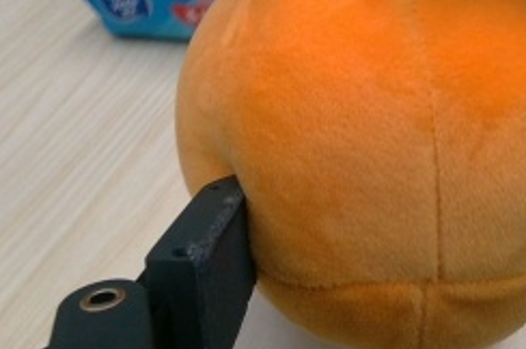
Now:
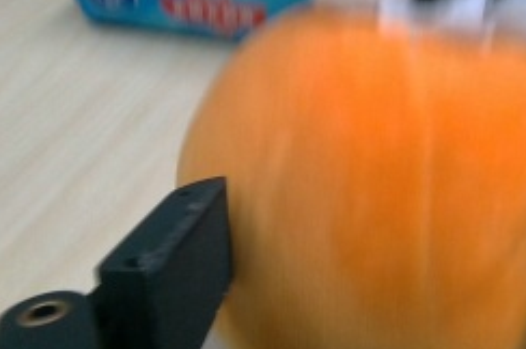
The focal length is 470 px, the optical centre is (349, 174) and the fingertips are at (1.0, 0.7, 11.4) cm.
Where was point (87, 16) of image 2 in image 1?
[109, 33]
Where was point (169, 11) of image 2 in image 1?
[182, 21]
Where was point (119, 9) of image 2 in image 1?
[135, 22]
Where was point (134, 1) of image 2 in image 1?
[149, 13]
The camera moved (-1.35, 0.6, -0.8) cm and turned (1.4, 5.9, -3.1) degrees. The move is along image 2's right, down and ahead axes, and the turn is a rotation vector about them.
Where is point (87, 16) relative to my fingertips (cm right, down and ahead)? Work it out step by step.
Same point in image 1: (109, 33)
Lens distortion: small
Without the rotation = (109, 33) rotated by (-1.4, -5.9, 3.1) degrees = (55, 23)
Shift in x = 55 − 87 = -32 px
Pixels from centre = 55 − 349 = -294 px
Depth = (focal length × move right − pixels from centre × move ahead) ÷ shift = (470 × (-1.35) − (-294) × (-0.8)) ÷ (-32) = (-634.5 − 235.2) ÷ (-32) = -869.7 ÷ (-32) = 27.2 cm
Right of the camera ≈ -15.3 cm
Down from the camera ≈ -9.3 cm
Offset = (right, down, depth) − fingertips = (-15.3, -9.3, 27.2) − (1.0, 0.7, 11.4) = (-16.3, -10.0, 15.8) cm
If I closed now, would that point be between the fingertips? no
